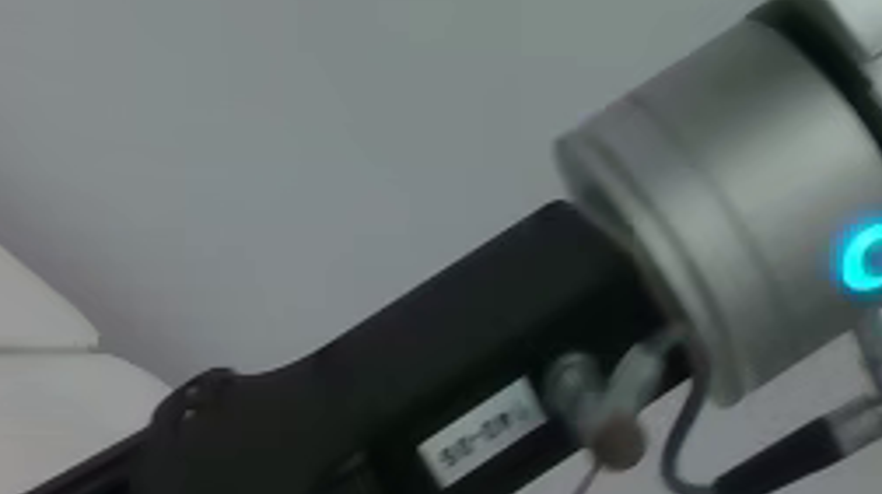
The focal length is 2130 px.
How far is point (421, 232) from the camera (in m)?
0.919
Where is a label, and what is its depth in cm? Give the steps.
Position in the image: (505, 415)
Opposite edges: (431, 467), (536, 397)
Size in pixels = √((536 − 431)² + (467 − 397)²) = 126 px
Actual size ≈ 2.4 cm
Depth = focal length × actual size ÷ size in pixels = 2130 × 2.4 ÷ 126 = 40.6 cm
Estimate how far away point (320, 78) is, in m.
0.943
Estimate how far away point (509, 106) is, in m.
0.916
